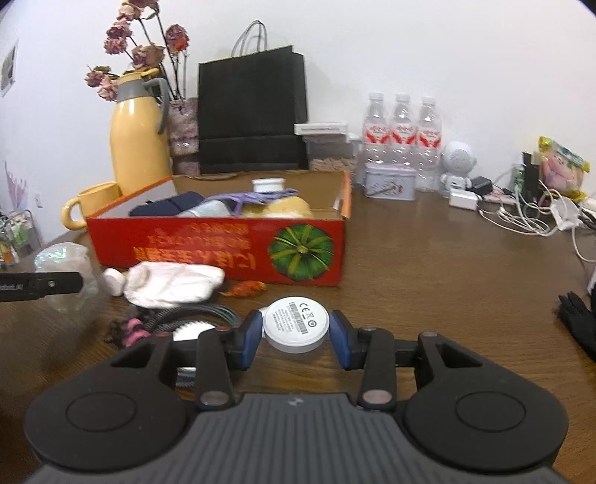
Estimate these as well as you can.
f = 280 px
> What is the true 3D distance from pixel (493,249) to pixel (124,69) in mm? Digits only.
1120
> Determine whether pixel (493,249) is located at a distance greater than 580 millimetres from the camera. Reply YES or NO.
NO.
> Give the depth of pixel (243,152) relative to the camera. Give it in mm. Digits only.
598
